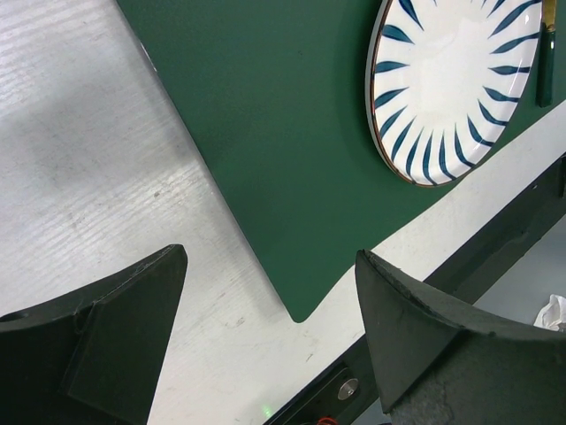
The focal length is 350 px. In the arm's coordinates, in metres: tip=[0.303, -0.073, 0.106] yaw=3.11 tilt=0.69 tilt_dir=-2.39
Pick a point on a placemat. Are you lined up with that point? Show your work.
Placemat: at (262, 77)
Going straight down, the gripper lands at: (202, 192)
Offset right in the image ≈ 0.043 m
Offset up in the image ≈ 0.067 m
Image right, in the arm's axes = (cos(yaw), sin(yaw)) = (cos(3.11), sin(3.11)) = (-1.000, 0.032)
Image up, in the arm's axes = (-sin(yaw), cos(yaw)) = (-0.032, -1.000)
Move = offset right × image right + offset up × image up = 0.043 × (-1.000, 0.032) + 0.067 × (-0.032, -1.000) = (-0.045, -0.066) m
Goal = tip + move = (0.303, -0.073) + (-0.045, -0.066) = (0.258, -0.139) m
Length of the move = √((-0.045)² + (-0.066)²) = 0.080 m
Lined up (within 0.02 m)? 0.080 ≥ 0.02, so no
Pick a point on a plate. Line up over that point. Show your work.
Plate: at (451, 61)
Going straight down, the gripper lands at: (202, 192)
Offset right in the image ≈ 0.215 m
Offset up in the image ≈ 0.078 m
Image right, in the arm's axes = (cos(yaw), sin(yaw)) = (cos(3.11), sin(3.11)) = (-1.000, 0.032)
Image up, in the arm's axes = (-sin(yaw), cos(yaw)) = (-0.032, -1.000)
Move = offset right × image right + offset up × image up = 0.215 × (-1.000, 0.032) + 0.078 × (-0.032, -1.000) = (-0.217, -0.071) m
Goal = tip + move = (0.303, -0.073) + (-0.217, -0.071) = (0.086, -0.144) m
Length of the move = √((-0.217)² + (-0.071)²) = 0.228 m
Already lined up (within 0.02 m)? 0.228 ≥ 0.02, so no
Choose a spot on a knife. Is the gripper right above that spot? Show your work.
Knife: at (549, 31)
Going straight down, the gripper lands at: (202, 192)
Offset right in the image ≈ 0.358 m
Offset up in the image ≈ 0.104 m
Image right, in the arm's axes = (cos(yaw), sin(yaw)) = (cos(3.11), sin(3.11)) = (-1.000, 0.032)
Image up, in the arm's axes = (-sin(yaw), cos(yaw)) = (-0.032, -1.000)
Move = offset right × image right + offset up × image up = 0.358 × (-1.000, 0.032) + 0.104 × (-0.032, -1.000) = (-0.361, -0.093) m
Goal = tip + move = (0.303, -0.073) + (-0.361, -0.093) = (-0.058, -0.166) m
Length of the move = √((-0.361)² + (-0.093)²) = 0.373 m
Lined up (within 0.02 m)? 0.373 ≥ 0.02, so no
